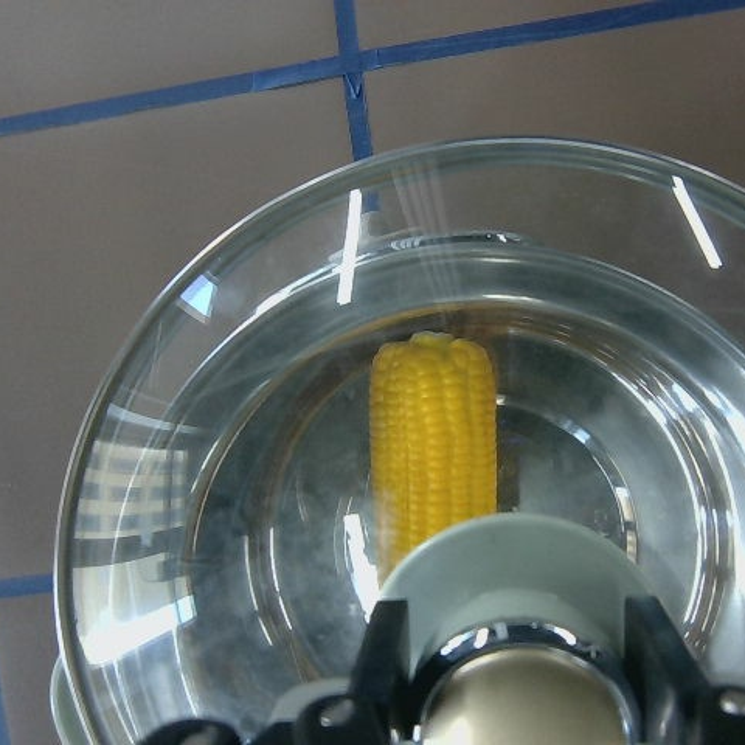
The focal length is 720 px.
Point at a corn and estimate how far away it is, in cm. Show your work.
Position in the image: (432, 404)
Opposite edges: (372, 455), (496, 451)
Span in the image = sqrt((496 - 372)**2 + (455 - 451)**2) = 124 px
Real span ~ 4.7 cm
Depth = focal length * real span / span in the image = 720 * 4.7 / 124 = 27.3 cm
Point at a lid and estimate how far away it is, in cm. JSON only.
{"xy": [717, 404], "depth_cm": 22.7}
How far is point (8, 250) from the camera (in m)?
0.37
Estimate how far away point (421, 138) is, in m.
0.35
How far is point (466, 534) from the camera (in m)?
0.15
